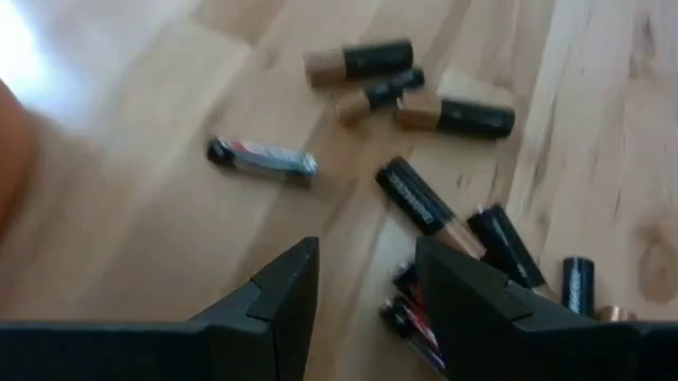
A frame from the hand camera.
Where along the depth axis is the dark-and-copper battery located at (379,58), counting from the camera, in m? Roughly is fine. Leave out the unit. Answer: 0.16
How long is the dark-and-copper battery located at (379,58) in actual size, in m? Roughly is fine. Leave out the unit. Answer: 0.05
